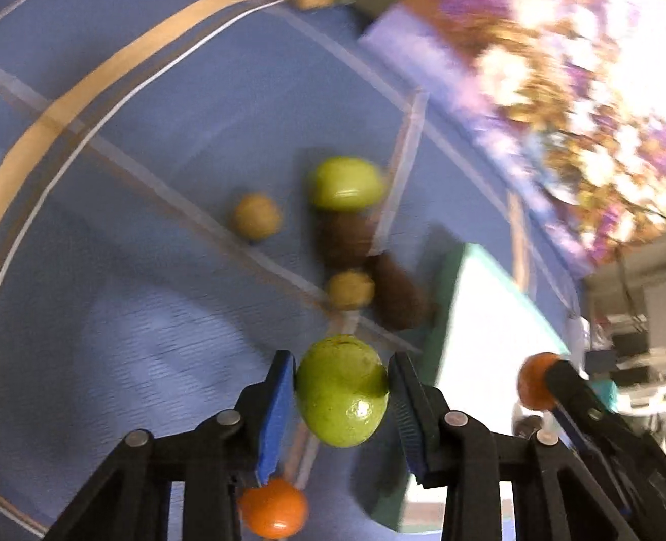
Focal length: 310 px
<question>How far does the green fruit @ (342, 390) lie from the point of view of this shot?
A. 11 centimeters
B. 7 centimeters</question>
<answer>A</answer>
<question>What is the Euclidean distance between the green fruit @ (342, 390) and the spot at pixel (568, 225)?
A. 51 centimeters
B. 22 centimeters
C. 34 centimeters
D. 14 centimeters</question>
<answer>A</answer>
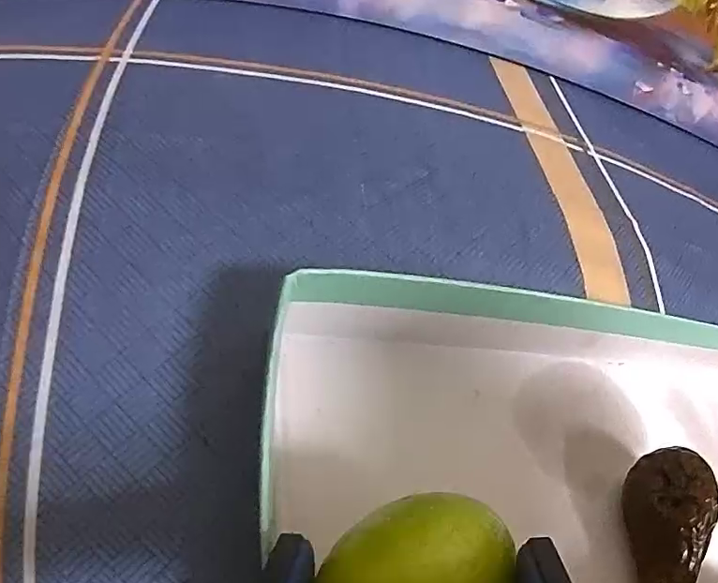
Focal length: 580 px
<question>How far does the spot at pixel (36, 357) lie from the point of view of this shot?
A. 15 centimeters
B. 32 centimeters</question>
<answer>A</answer>
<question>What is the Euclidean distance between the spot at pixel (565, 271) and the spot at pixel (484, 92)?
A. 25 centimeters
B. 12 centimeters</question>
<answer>B</answer>
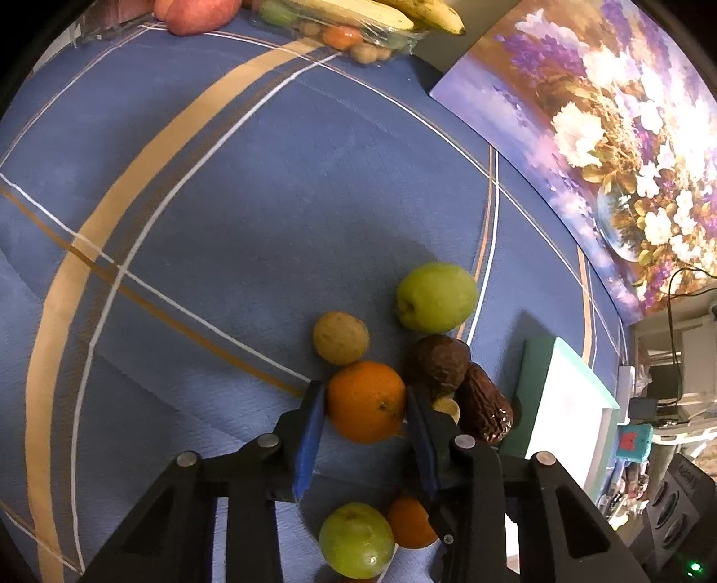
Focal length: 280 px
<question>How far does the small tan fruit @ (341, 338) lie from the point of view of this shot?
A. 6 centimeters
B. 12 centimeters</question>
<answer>B</answer>
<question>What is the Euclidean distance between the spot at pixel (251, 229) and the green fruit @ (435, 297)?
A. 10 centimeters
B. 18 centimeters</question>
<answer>A</answer>
